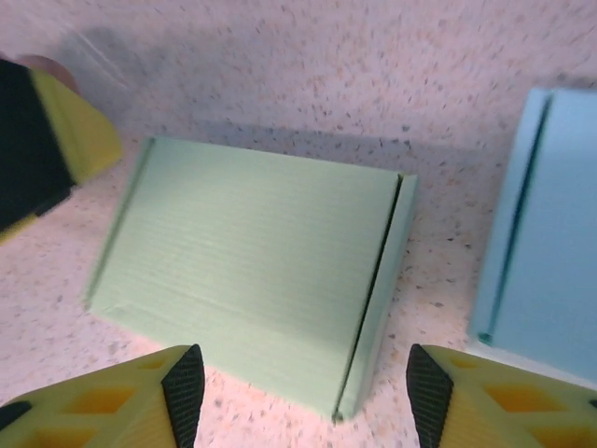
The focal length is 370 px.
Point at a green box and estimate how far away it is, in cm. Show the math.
Pixel: (252, 271)
Opposite edges: (221, 369), (274, 153)
Apparent size = √((274 − 221)² + (369 − 153)²) = 222 px
Real size ≈ 10.2 cm
Distance = focal length × real size ÷ apparent size = 370 × 10.2 ÷ 222 = 17.0 cm
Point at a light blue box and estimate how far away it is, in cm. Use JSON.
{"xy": [546, 224], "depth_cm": 12.8}
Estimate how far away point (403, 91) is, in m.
0.208
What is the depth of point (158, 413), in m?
0.067
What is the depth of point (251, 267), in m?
0.166
